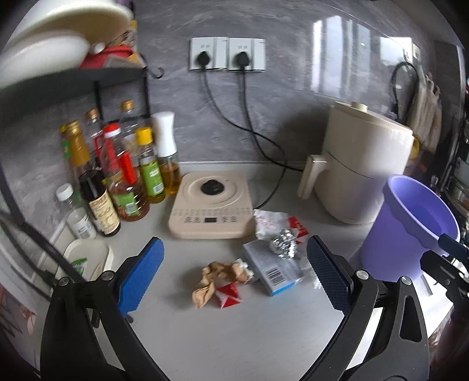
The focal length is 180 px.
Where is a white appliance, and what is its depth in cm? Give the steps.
Position in the image: (212, 205)
Opposite edges: (173, 205), (251, 204)
Size in the image = √((251 − 173)² + (205 − 204)²) = 78 px
True size ≈ 17.0 cm
Depth = focal length × true size / size in the image = 180 × 17.0 / 78 = 39.2 cm
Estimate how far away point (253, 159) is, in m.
0.502
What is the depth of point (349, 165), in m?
0.307
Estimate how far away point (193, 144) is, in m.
0.467
